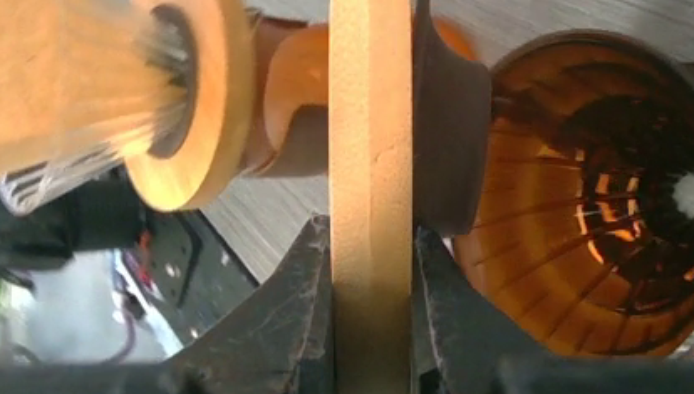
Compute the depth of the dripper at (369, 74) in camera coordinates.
The camera is separated from the dripper at (369, 74) by 10.1 centimeters.

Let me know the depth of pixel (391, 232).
Pixel (391, 232) sits 10.3 centimeters from the camera.

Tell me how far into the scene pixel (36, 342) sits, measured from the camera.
From the lens, pixel (36, 342) is about 91.2 centimeters away.

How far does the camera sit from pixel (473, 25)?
Pixel (473, 25) sits 34.3 centimeters from the camera.

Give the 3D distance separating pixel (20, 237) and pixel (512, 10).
Between pixel (20, 237) and pixel (512, 10), the distance is 39.4 centimeters.

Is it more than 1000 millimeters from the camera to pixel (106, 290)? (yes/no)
No.

